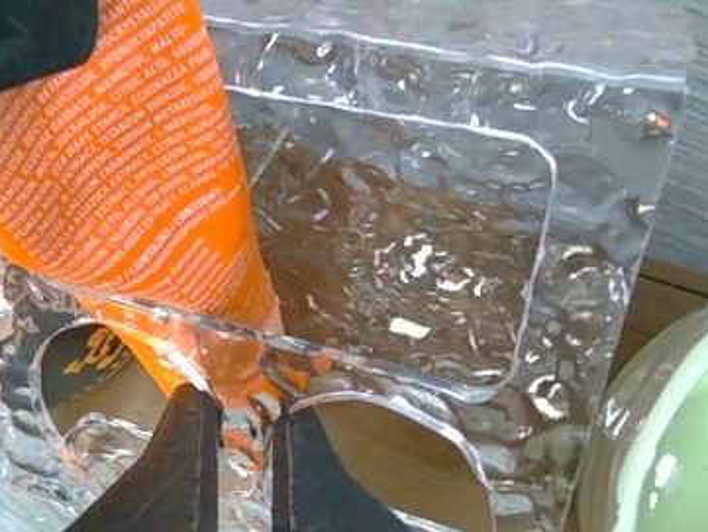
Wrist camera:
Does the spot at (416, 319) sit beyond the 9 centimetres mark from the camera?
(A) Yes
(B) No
A
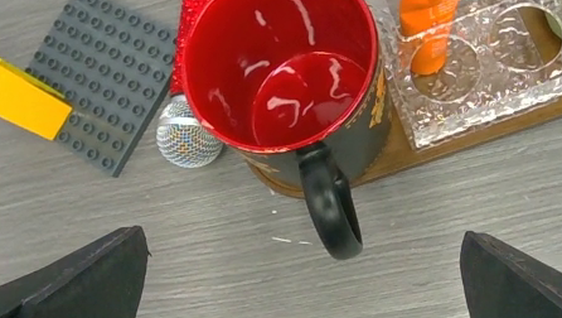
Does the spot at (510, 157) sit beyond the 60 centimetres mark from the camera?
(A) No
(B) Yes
A
